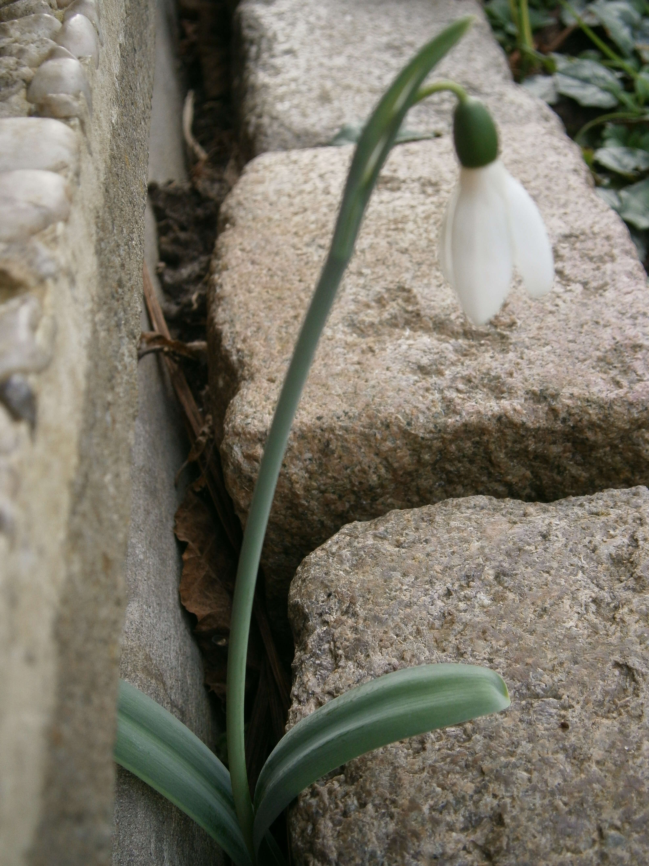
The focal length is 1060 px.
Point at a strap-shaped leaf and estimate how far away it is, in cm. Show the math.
Location: (372, 726)
Opposite edges: (256, 787), (493, 671)
Apparent size = √((493 − 256)² + (787 − 671)²) = 264 px
Physical size ≈ 5.0 cm
Distance from the camera = focal length × physical size ÷ apparent size = 1060 × 5.0 ÷ 264 = 20.1 cm
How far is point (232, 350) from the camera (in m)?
0.289
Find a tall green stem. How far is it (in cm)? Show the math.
Location: (299, 367)
Opposite edges: (251, 852), (457, 22)
Apparent size = √((457 − 251)² + (852 − 22)²) = 855 px
Physical size ≈ 14.1 cm
Distance from the camera = focal length × physical size ÷ apparent size = 1060 × 14.1 ÷ 855 = 17.5 cm
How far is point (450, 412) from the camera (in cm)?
26.1
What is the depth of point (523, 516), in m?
0.252
